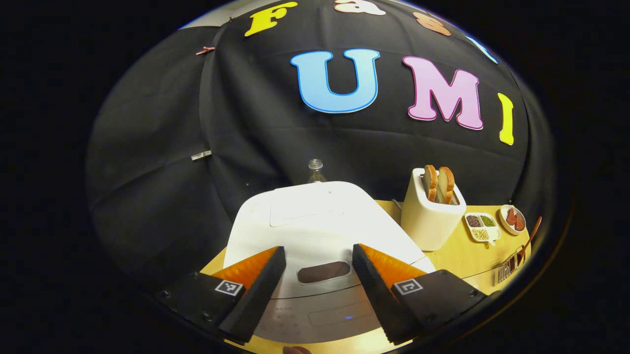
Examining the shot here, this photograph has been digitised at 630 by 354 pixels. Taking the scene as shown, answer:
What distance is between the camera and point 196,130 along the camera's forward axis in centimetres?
58.8

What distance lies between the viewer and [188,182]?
591mm

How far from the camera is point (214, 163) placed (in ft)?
2.314

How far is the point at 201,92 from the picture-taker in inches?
20.62

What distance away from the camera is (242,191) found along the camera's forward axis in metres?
0.790

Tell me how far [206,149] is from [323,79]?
66.9cm

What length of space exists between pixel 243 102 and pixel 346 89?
43.2cm

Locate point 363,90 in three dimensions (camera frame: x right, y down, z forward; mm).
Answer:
(159, -343, 429)

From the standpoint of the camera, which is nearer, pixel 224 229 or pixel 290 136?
pixel 290 136

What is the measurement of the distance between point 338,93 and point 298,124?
0.650 ft

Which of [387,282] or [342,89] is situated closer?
[387,282]

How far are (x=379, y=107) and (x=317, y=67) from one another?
275mm

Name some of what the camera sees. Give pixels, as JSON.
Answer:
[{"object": "dark oblong button", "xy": [323, 271]}, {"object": "small blue light", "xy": [348, 317]}]

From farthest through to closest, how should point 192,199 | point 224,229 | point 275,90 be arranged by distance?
point 224,229, point 192,199, point 275,90

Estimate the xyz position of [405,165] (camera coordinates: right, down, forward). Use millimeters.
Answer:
(332, -62, 512)

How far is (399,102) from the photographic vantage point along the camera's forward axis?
0.413 meters

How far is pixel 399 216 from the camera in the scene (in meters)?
0.454

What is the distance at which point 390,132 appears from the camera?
0.476 metres
